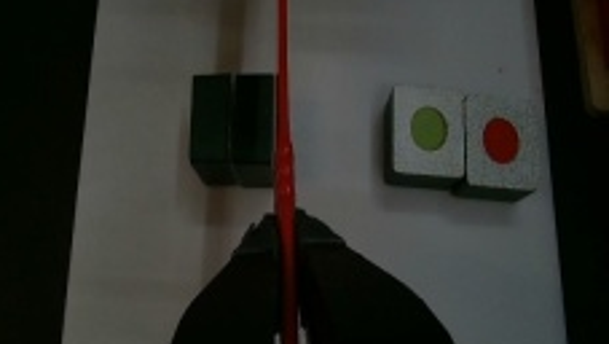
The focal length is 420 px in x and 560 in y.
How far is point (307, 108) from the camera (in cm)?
21.9
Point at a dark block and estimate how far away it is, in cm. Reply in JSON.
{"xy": [213, 95], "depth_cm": 19.0}
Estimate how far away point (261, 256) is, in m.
0.108
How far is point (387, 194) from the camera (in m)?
0.208
